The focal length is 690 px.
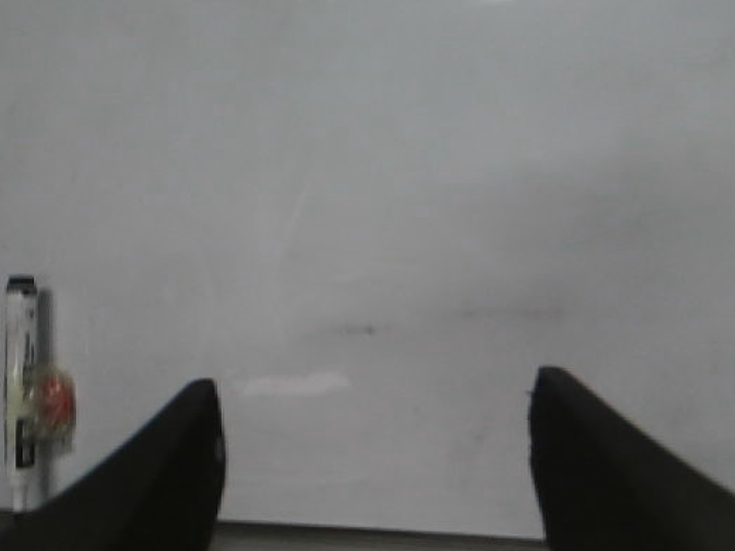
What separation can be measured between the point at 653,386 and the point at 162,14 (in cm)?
30.3

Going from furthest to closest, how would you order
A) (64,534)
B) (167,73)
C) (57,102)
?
(57,102) → (167,73) → (64,534)

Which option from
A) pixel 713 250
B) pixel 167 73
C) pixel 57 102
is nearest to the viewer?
pixel 713 250

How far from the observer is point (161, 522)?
89 mm

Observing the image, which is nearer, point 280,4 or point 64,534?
point 64,534

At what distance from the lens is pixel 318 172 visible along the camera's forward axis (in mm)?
327

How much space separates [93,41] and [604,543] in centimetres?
39.0

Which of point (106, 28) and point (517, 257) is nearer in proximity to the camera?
point (517, 257)

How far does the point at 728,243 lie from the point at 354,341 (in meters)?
0.16

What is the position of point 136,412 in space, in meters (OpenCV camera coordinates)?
(-0.123, 0.072, 0.375)

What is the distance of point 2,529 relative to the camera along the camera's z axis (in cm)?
41.3

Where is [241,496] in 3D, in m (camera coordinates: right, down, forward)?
(-0.061, 0.107, 0.346)

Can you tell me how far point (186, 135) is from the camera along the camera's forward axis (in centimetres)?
36.1

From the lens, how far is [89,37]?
1.282 ft

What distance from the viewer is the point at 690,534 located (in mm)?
70

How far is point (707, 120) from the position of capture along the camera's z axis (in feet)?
0.84

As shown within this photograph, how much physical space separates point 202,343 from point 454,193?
0.499ft

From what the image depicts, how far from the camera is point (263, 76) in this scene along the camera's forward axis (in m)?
0.34

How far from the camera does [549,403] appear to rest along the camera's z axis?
10.5cm

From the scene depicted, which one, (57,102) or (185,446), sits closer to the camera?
(185,446)

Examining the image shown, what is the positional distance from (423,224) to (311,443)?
11.6cm

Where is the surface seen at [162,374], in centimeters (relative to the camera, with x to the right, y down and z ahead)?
(-10.7, 5.1, 36.7)

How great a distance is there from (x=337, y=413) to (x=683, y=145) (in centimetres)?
18.6
